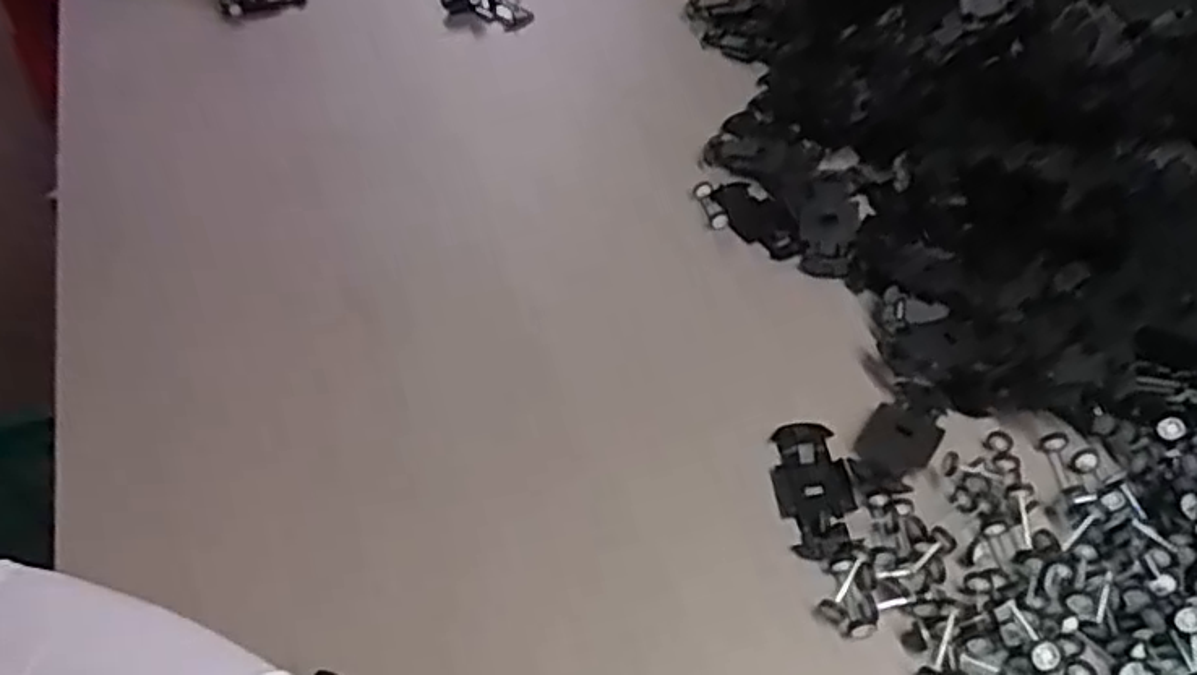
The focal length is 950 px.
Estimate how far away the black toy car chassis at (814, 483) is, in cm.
40.0
